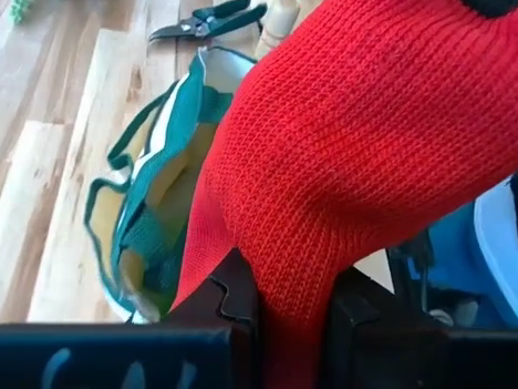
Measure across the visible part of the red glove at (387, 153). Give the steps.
Actual span ≈ 4.6 cm
Edges: (277, 48), (449, 212)
Apparent span = sqrt((449 - 277)^2 + (212 - 48)^2) = 238 px
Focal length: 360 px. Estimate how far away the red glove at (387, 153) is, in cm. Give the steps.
Depth = focal length * actual span / apparent span = 360 * 4.6 / 238 = 7.0 cm
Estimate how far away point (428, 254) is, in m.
0.33
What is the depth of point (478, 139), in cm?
6.0
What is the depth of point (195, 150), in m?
0.20
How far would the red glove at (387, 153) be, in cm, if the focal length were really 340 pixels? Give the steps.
Depth = focal length * actual span / apparent span = 340 * 4.6 / 238 = 6.6 cm
